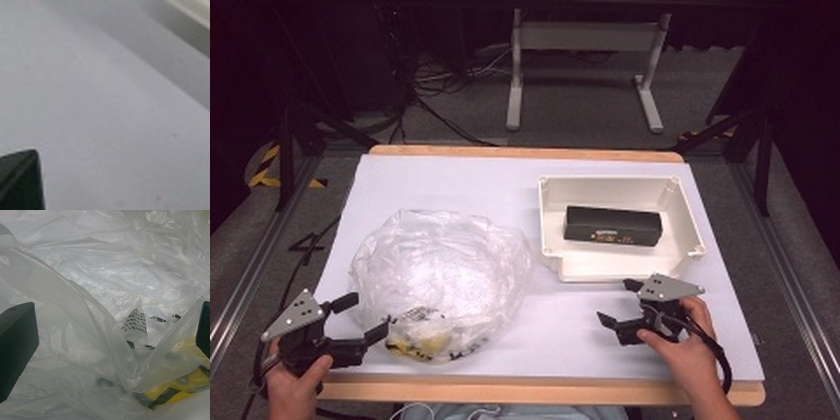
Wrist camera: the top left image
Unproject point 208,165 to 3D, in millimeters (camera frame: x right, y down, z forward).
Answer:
(30, 18, 135)

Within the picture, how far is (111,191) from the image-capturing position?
133mm

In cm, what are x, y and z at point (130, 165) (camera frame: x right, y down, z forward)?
(0.8, 1.8, 13.8)

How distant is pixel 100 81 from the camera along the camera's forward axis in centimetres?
16.3

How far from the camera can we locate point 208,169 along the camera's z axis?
5.26 inches

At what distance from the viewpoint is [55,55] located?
0.174m

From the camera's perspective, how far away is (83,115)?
15.4 centimetres

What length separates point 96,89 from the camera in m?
0.161

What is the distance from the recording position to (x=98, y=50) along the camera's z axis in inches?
6.81

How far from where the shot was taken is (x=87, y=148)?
0.145m

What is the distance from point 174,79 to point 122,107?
2.1cm

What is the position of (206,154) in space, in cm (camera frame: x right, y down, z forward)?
(3.0, 1.5, 13.7)

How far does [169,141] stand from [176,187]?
16 millimetres

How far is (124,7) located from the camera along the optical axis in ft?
0.619

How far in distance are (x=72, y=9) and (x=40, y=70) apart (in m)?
0.034
